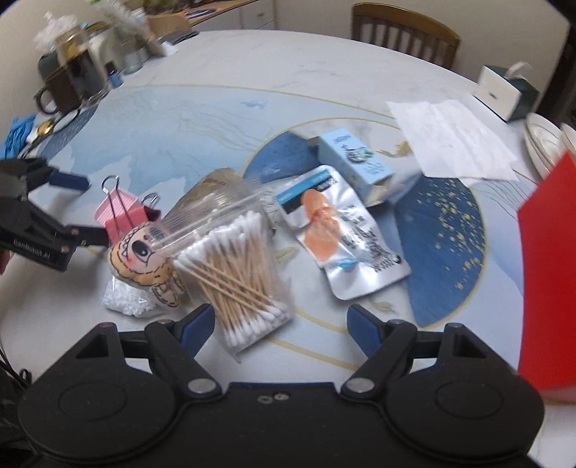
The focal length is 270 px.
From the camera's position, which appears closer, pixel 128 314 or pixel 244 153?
pixel 128 314

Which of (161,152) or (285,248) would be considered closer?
(285,248)

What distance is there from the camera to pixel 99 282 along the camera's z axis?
20.0cm

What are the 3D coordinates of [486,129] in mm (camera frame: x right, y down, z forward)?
(315, -180, 295)

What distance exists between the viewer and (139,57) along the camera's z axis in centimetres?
43.0

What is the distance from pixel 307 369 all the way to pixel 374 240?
0.11 m

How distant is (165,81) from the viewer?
0.38 m

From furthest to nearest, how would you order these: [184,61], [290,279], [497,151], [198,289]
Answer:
[184,61] → [497,151] → [290,279] → [198,289]

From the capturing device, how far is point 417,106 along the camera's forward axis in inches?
12.07

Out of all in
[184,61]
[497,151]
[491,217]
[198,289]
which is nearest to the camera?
[198,289]

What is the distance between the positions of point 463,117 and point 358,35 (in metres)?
0.90

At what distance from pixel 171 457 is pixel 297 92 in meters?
0.39

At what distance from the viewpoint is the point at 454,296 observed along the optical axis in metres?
0.18

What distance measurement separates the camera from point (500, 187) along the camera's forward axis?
9.46 inches

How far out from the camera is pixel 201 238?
0.15 metres

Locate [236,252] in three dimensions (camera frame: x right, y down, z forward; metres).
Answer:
(-0.027, 0.004, 0.153)

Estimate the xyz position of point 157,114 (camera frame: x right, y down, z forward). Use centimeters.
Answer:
(-18.0, -18.9, 32.1)

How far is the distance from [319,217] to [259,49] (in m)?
0.42

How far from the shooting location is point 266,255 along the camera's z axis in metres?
0.16

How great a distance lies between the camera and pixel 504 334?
6.43 inches

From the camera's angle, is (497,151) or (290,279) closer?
(290,279)

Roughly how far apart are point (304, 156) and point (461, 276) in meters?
0.19

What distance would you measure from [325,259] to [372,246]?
1.45 inches
